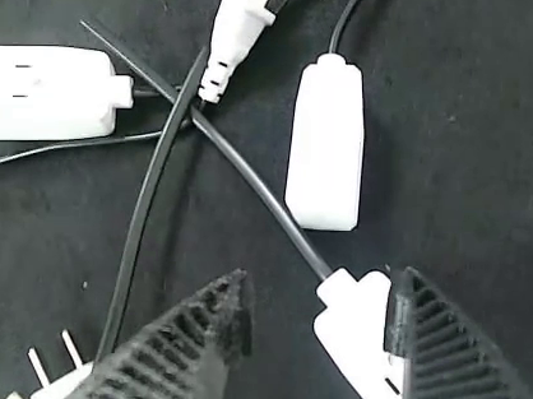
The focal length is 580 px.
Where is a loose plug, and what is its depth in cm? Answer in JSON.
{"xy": [236, 22], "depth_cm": 20.3}
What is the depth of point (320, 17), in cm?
21.3
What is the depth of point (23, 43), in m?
0.234
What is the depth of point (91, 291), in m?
0.207
